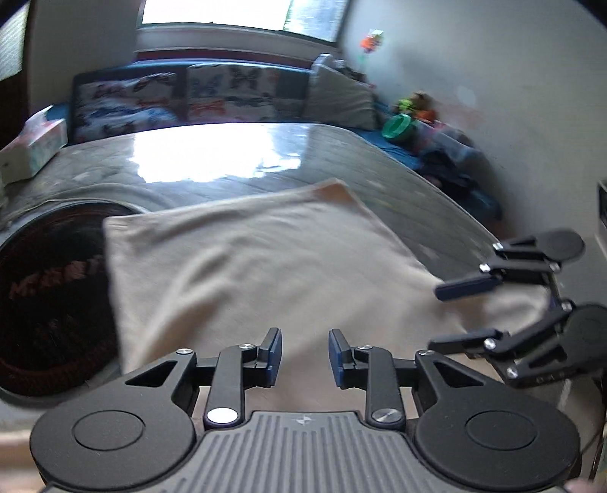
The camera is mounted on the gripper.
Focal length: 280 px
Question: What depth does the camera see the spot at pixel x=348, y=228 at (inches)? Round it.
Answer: Close to 12 in.

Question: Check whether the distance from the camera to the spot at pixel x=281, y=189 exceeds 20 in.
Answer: nope

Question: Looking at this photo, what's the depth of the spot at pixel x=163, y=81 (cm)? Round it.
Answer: Close to 123 cm.

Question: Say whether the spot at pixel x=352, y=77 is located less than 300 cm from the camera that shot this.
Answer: yep

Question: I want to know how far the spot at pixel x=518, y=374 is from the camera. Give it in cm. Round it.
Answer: It's about 12 cm away.

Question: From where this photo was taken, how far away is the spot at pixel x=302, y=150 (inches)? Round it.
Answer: Roughly 18 in.

